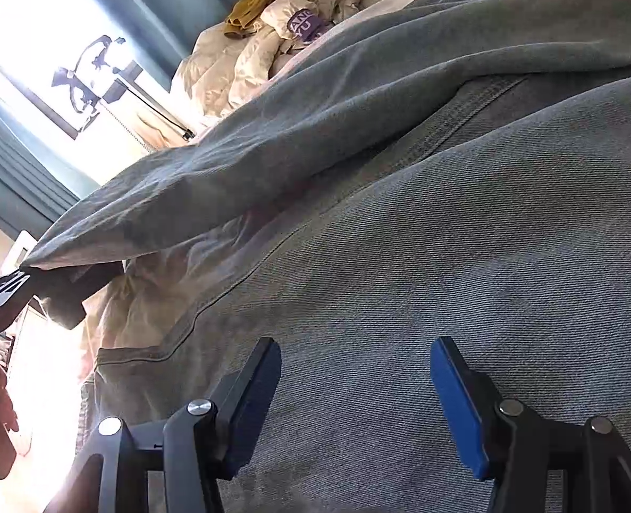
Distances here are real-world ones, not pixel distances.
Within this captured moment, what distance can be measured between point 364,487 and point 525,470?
9.5 cm

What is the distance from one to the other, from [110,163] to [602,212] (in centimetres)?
144.9

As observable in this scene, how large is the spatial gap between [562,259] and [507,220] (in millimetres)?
32

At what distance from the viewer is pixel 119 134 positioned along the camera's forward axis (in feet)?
3.685

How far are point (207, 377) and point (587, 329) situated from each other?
0.230 meters

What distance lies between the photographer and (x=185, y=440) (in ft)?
0.212

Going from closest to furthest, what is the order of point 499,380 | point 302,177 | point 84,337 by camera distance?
1. point 499,380
2. point 302,177
3. point 84,337

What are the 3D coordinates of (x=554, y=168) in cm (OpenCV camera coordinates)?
(11.1, -4.2, 11.9)

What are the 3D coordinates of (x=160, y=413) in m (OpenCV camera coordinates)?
(-0.126, 0.122, 0.216)

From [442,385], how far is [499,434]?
3.4 centimetres

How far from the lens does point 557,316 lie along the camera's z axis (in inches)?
4.09

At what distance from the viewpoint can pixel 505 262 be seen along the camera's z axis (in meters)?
0.129

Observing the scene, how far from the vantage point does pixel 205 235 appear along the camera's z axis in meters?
0.331

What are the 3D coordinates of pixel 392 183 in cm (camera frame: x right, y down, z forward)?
(4.1, -4.0, 17.1)

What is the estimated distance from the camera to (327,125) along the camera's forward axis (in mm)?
218

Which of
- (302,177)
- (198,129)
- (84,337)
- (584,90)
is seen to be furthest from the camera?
(198,129)

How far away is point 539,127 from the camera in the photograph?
0.127m

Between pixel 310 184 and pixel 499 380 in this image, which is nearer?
pixel 499 380

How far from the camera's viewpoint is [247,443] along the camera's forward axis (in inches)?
3.10

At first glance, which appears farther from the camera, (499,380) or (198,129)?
(198,129)

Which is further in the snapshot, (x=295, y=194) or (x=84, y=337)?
(x=84, y=337)

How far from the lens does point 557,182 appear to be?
0.118 m

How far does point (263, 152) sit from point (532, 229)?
0.183 m
